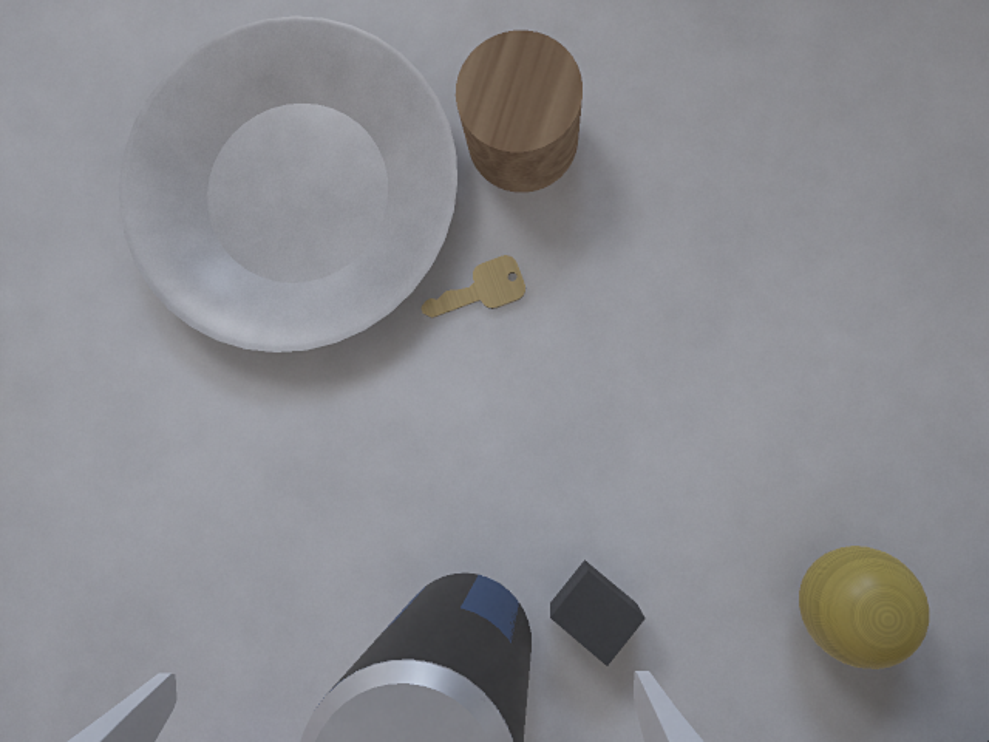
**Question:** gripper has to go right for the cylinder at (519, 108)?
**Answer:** yes

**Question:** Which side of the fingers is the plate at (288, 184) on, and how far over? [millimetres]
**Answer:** Maybe 69 mm left.

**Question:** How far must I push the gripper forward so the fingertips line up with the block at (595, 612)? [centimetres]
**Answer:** Close to 11.0 cm.

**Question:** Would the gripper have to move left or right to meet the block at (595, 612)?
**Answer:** My answer: right.

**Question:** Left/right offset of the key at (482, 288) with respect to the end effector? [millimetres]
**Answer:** 15 mm right to line up with the key at (482, 288).

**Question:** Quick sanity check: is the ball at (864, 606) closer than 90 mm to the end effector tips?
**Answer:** no

